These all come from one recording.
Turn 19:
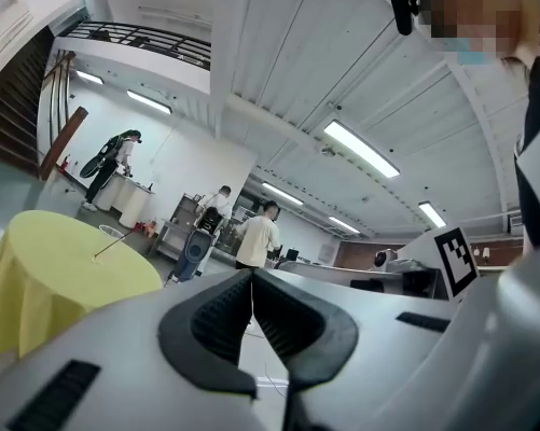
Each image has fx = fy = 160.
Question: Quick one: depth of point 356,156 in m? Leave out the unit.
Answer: 2.35

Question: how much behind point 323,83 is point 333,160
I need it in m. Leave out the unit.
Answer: 1.11

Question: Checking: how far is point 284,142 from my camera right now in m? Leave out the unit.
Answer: 2.69

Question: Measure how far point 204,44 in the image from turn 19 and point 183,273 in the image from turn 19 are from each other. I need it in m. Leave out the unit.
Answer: 4.07

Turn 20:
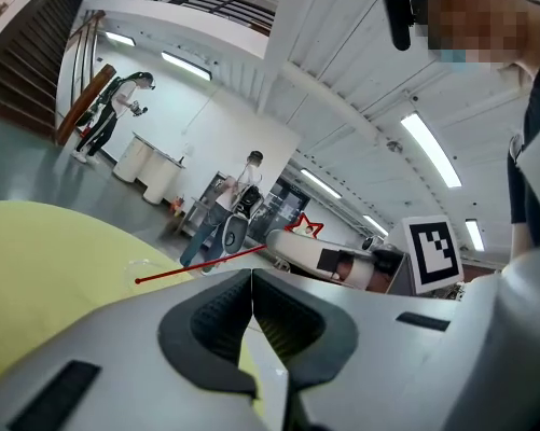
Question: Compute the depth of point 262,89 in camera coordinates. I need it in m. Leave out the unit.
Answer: 2.00

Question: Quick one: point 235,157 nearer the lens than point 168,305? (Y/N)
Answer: N

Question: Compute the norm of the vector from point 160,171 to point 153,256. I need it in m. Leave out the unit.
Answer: 2.13

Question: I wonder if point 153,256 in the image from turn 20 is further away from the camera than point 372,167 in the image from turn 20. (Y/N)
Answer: N

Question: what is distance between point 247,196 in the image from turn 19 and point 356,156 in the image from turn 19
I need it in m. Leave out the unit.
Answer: 3.16

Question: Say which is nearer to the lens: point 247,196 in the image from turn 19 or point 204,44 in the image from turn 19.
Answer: point 204,44 in the image from turn 19

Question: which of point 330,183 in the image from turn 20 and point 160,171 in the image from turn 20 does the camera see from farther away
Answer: point 330,183 in the image from turn 20

